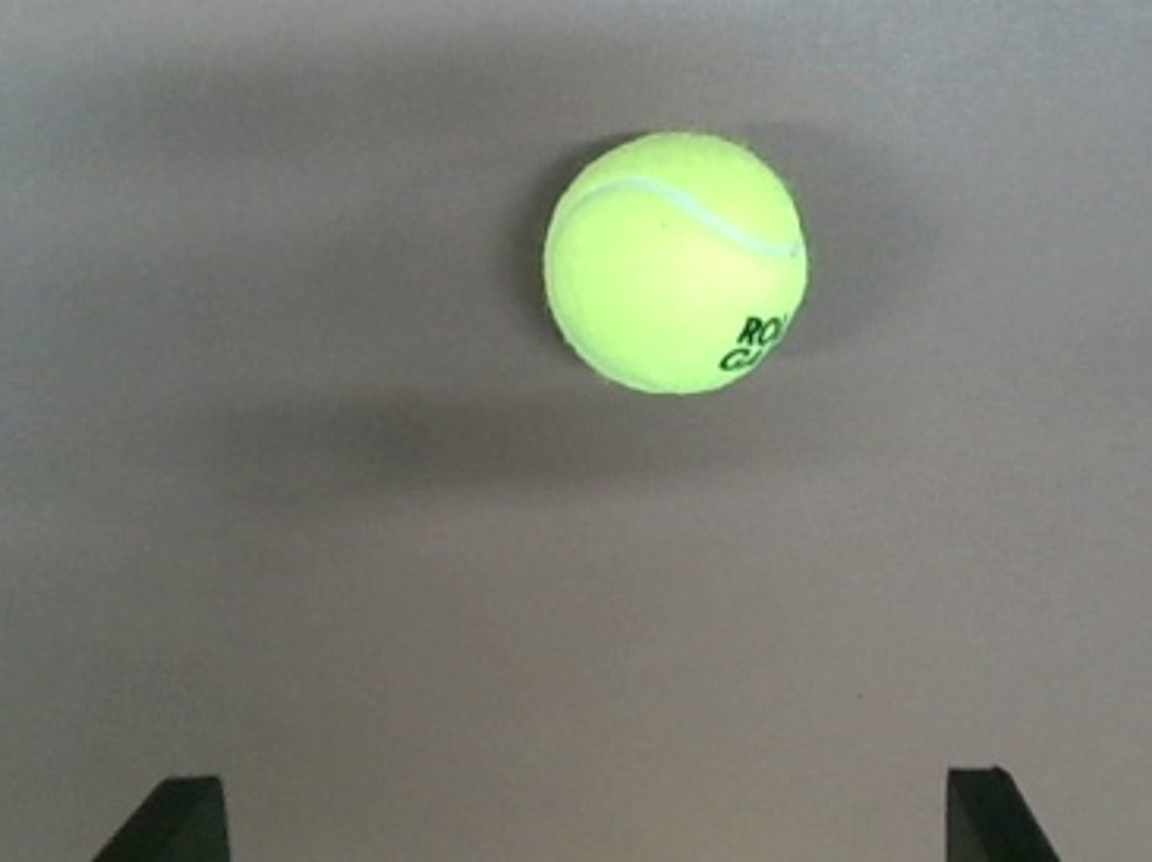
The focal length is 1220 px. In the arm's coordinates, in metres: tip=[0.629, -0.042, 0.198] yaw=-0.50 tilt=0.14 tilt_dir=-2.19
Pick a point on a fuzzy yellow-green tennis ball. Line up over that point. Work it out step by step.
Fuzzy yellow-green tennis ball: pixel (672, 253)
Where the gripper would land: (636, 376)
Gap right in the picture ≈ 0.011 m
Gap up in the picture ≈ 0.047 m
Picture right, in the arm's axes = (cos(yaw), sin(yaw)) = (cos(-0.50), sin(-0.50)) = (0.878, -0.479)
Picture up, in the arm's axes = (-sin(yaw), cos(yaw)) = (0.479, 0.878)
Move = gap right · picture right + gap up · picture up = 0.011 · (0.878, -0.479) + 0.047 · (0.479, 0.878) = (0.032, 0.036) m
Goal = tip + move = (0.629, -0.042) + (0.032, 0.036) = (0.661, -0.006) m
Distance to move = √(0.032² + 0.036²) = 0.048 m
Lined up before the move (within 0.02 m)? 0.048 ≥ 0.02, so no
